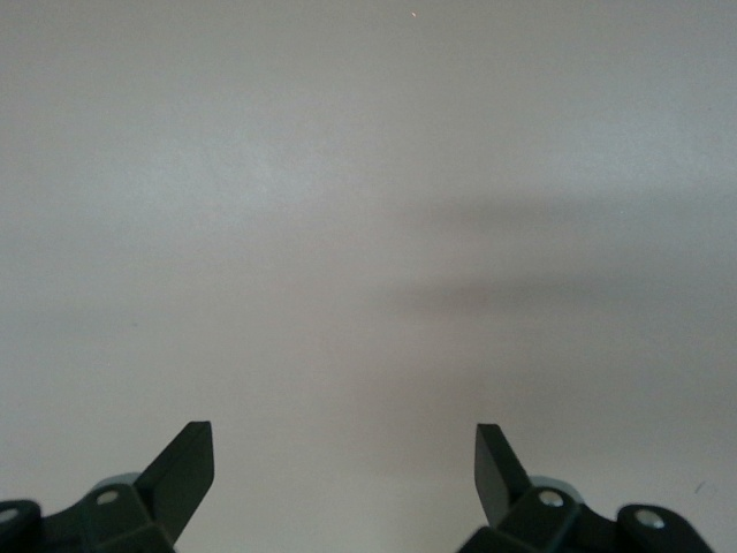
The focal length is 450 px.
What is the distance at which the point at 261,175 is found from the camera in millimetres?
511

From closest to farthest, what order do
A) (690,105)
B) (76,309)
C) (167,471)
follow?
(167,471)
(690,105)
(76,309)

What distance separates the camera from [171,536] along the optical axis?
11.3cm

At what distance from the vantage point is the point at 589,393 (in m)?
0.546

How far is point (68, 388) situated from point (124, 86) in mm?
383

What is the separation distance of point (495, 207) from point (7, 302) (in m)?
0.580

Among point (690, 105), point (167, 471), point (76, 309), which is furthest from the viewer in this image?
point (76, 309)

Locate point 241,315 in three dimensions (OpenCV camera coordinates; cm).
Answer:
(-16.0, 4.0, 54.6)

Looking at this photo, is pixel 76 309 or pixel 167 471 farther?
pixel 76 309

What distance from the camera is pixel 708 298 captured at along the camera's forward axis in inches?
20.36

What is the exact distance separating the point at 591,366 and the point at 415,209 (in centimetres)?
28.7

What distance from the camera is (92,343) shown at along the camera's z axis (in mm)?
561

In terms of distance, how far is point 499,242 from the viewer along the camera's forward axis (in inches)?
20.22

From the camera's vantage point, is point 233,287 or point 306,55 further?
point 233,287

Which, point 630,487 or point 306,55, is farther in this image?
point 630,487

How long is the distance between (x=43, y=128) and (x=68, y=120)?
3.3 centimetres

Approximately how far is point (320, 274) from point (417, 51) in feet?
0.883

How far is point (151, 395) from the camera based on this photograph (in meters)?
0.572

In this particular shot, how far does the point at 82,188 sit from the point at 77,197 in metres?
0.013

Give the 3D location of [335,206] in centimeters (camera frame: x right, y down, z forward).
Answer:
(-4.1, -8.7, 51.4)

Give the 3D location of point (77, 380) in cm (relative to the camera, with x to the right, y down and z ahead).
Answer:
(-37.9, 12.6, 57.2)

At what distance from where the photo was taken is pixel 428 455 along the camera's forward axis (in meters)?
0.571

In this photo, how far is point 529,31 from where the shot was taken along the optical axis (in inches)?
18.53
